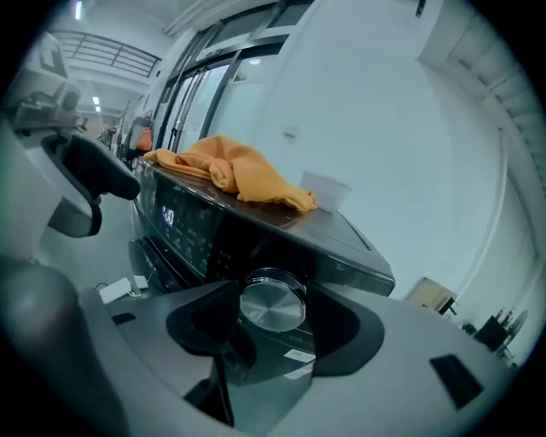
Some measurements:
How far does the camera sit from the spot at pixel <193, 249>?
A) 0.634 metres B) 0.300 metres C) 0.142 metres D) 0.067 metres
Answer:
C
In this image, is the dial seen at <273, 305> over 0.24 metres away from the camera?
A) No B) Yes
Answer:
A
How far would I have to move to get from the dial seen at <273, 305> to the spot at pixel <252, 289> in a straight line in meters?
Answer:
0.022 metres
What's the depth to the spot at pixel <298, 112>?
A) 0.401 metres B) 0.763 metres C) 1.452 metres
Answer:
B
Let me know the depth of the spot at pixel <269, 144>.
A) 2.779 metres B) 0.897 metres C) 1.579 metres
Answer:
B
Please estimate how far the spot at pixel <369, 284> lies from the spot at pixel <298, 112>.
A) 1.831 metres B) 5.467 metres C) 3.164 metres D) 1.059 metres
Answer:
D
How far is the spot at pixel <269, 144> from the spot at pixel <344, 247>?
A) 0.969 metres B) 1.943 metres
Answer:
A
